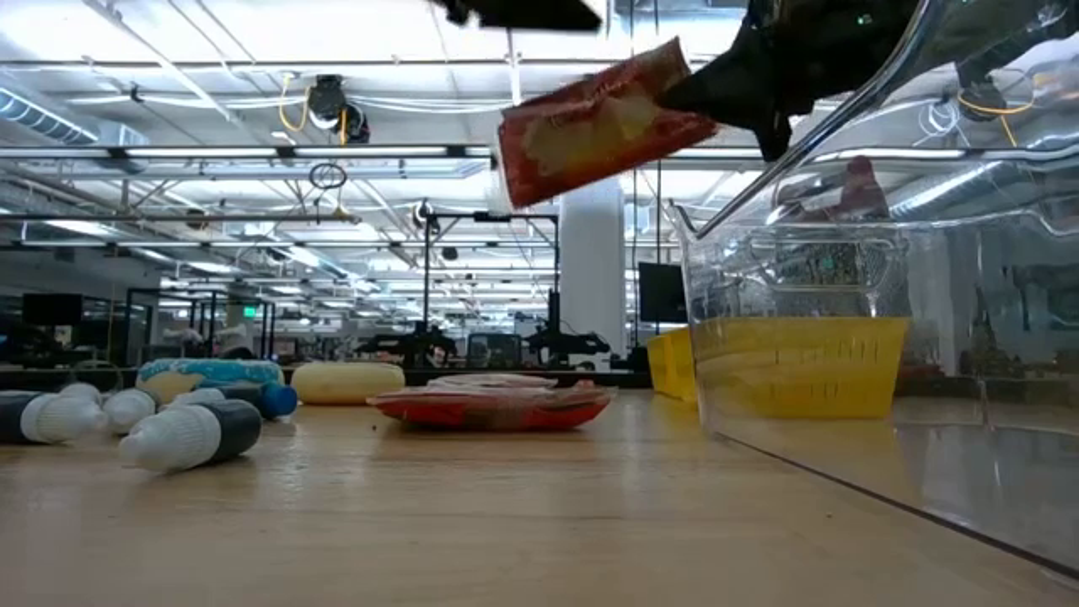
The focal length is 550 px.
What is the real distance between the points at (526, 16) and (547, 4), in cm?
1.5
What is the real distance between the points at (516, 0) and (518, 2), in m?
0.001
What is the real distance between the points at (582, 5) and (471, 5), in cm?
9.4
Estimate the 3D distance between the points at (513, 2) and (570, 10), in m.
0.039
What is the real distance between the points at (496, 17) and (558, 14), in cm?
4.8
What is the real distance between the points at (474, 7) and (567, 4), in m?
0.083
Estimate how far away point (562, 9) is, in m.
0.347
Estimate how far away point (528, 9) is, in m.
0.339
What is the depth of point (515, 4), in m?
0.336
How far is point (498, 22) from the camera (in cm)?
33.3
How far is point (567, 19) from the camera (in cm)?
35.2
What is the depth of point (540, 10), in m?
0.342
